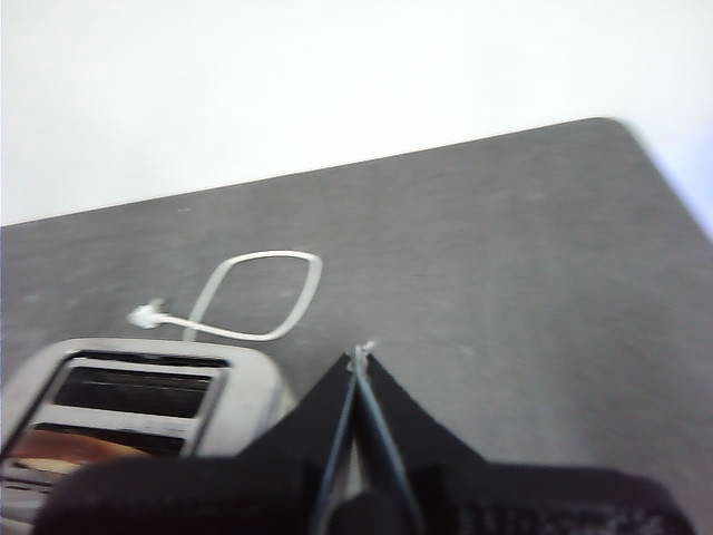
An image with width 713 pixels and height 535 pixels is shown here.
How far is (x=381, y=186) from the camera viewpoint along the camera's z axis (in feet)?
2.65

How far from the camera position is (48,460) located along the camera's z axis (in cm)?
38.2

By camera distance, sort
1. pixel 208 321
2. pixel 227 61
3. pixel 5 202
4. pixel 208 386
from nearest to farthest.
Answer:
pixel 208 386 → pixel 208 321 → pixel 227 61 → pixel 5 202

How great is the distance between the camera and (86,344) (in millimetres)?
448

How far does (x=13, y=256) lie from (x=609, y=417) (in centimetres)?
91.3

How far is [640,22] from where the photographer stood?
714 millimetres

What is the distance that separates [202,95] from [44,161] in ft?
0.98

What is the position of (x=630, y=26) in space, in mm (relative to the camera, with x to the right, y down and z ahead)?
(377, -342, 718)

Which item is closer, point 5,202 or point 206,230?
point 206,230

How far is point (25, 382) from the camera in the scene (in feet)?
1.42

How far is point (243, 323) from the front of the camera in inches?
26.26

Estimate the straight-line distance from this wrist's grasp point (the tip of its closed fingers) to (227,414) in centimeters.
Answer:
28.1

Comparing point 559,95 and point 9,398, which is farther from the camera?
point 559,95

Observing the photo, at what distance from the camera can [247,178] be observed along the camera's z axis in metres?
0.88

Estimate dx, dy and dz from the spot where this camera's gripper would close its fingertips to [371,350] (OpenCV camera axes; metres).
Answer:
(0.007, 0.076, 0.473)

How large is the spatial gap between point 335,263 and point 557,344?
31.0cm

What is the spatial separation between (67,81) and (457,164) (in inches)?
23.48

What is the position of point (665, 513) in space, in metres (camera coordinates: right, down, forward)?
(0.033, 0.027, 0.055)

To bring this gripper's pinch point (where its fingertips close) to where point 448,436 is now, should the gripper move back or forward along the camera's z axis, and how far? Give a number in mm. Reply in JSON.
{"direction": "back", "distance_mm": 44}

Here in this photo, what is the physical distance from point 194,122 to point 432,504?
82.3cm

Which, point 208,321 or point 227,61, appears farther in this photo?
point 227,61

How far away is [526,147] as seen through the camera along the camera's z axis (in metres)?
0.81

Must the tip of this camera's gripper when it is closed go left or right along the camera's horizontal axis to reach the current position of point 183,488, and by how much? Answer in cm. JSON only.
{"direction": "left", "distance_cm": 1.9}

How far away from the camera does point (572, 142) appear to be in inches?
31.61

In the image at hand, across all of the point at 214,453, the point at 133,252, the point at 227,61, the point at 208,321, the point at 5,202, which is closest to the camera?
the point at 214,453

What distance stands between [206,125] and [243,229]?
0.17 meters

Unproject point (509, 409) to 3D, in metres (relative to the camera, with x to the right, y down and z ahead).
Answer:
(0.152, 0.151, 0.531)
